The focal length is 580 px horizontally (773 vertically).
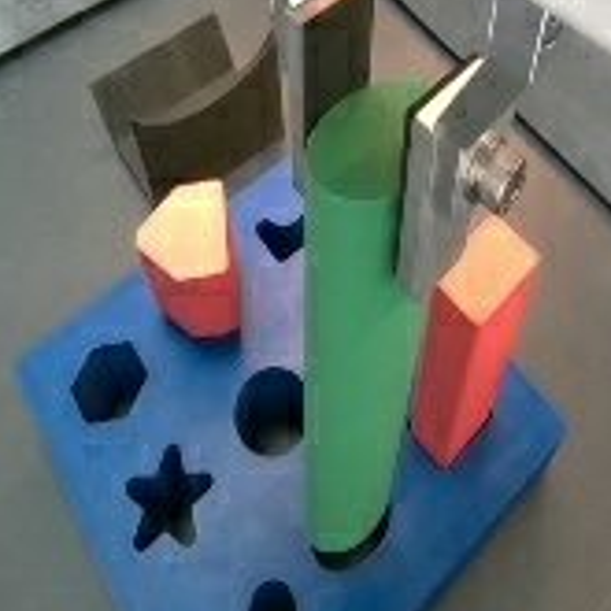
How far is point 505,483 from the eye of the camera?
11.77 inches

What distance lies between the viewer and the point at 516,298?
0.241 metres

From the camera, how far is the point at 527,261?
0.237 meters

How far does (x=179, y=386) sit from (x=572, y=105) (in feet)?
1.155

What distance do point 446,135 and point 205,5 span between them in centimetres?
54.0

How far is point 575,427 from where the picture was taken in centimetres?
36.3

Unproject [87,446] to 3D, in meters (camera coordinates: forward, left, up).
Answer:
(0.324, 0.120, -0.058)

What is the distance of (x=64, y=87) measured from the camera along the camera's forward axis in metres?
0.547

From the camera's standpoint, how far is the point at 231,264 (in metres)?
0.324

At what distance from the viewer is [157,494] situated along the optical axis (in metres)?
0.324

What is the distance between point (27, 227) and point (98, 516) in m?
0.237

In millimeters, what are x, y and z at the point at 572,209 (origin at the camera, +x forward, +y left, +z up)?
(447, -210, 57)

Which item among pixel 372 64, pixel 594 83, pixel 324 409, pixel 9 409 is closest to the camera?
pixel 324 409

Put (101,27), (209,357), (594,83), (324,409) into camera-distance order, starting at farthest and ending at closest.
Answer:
(101,27)
(594,83)
(209,357)
(324,409)

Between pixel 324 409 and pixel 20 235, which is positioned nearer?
pixel 324 409

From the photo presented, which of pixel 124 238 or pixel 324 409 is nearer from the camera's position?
pixel 324 409

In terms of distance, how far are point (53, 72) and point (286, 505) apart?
1.369ft

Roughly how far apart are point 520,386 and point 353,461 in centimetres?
15.8

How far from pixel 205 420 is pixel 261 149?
0.223m

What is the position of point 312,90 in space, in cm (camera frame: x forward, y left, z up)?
(13.7, -0.2, 3.8)

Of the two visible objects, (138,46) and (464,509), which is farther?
(138,46)

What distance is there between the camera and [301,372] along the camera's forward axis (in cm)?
33.8

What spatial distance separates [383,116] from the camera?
0.144 m
